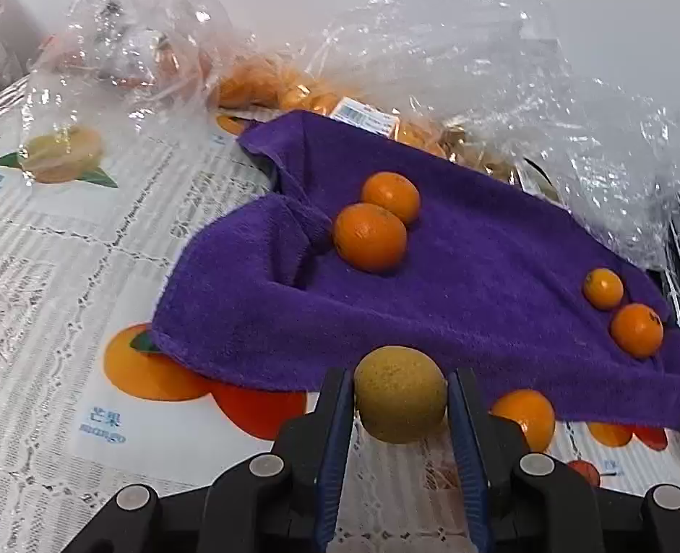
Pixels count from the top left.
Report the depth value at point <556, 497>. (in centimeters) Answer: ~6.4 cm
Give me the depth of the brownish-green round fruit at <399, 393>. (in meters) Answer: ~0.112 m
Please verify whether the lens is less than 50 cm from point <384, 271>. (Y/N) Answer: Y
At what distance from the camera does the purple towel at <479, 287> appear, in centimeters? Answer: ~28.0 cm
